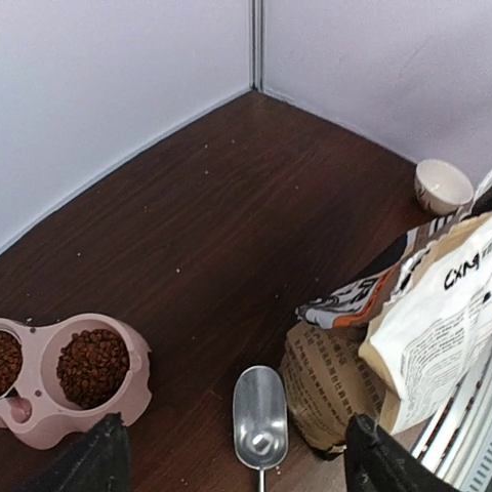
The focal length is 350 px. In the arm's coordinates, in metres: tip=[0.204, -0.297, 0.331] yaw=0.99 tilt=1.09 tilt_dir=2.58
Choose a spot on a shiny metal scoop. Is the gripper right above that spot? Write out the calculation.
Shiny metal scoop: pixel (259, 399)
Where the gripper would land: (244, 473)
Error right in the image ~ 0.016 m
Error up in the image ~ 0.078 m
Image right, in the arm's axes = (cos(yaw), sin(yaw)) = (cos(0.99), sin(0.99)) = (0.549, 0.836)
Image up, in the arm's axes = (-sin(yaw), cos(yaw)) = (-0.836, 0.549)
Move = error right * image right + error up * image up = 0.016 * (0.549, 0.836) + 0.078 * (-0.836, 0.549) = (-0.056, 0.056) m
Goal = tip + move = (0.204, -0.297) + (-0.056, 0.056) = (0.148, -0.241) m
Length of the move = sqrt((-0.056)**2 + 0.056**2) = 0.079 m
Lined up (within 0.02 m)? 0.079 >= 0.02, so no
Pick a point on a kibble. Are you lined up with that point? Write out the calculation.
Kibble: pixel (93, 363)
Where the gripper would land: (244, 473)
Error right in the image ~ -0.186 m
Error up in the image ~ 0.117 m
Image right, in the arm's axes = (cos(yaw), sin(yaw)) = (cos(0.99), sin(0.99)) = (0.549, 0.836)
Image up, in the arm's axes = (-sin(yaw), cos(yaw)) = (-0.836, 0.549)
Move = error right * image right + error up * image up = -0.186 * (0.549, 0.836) + 0.117 * (-0.836, 0.549) = (-0.200, -0.091) m
Goal = tip + move = (0.204, -0.297) + (-0.200, -0.091) = (0.004, -0.388) m
Length of the move = sqrt((-0.200)**2 + (-0.091)**2) = 0.220 m
Lined up (within 0.02 m)? 0.220 >= 0.02, so no
